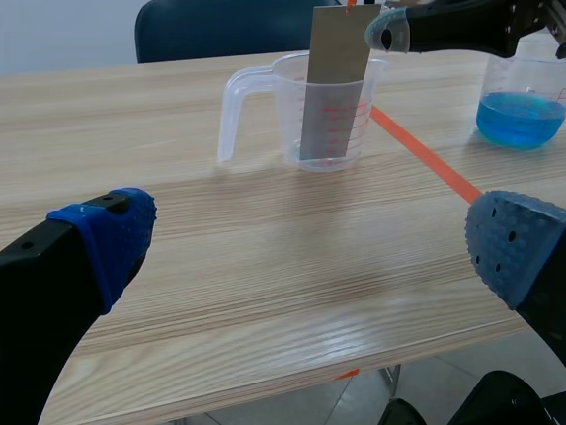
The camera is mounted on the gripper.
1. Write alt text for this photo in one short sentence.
A robot arm holds a flat grey plate in a clear measuring cup, near another container of blue liquid.
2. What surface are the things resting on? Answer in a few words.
A light wood-grain table
3. Find the distance between the metal plate near column 339, row 57 and the camera. A rough figure will do. Say it as you would aloud.
Twenty-eight centimetres.
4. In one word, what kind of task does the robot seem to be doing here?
Experiment
5. Based on this photo, what's the distance between the metal plate near column 339, row 57 and point column 9, row 128? A rough figure will do. Say it as you would aloud.
Thirty-nine centimetres.
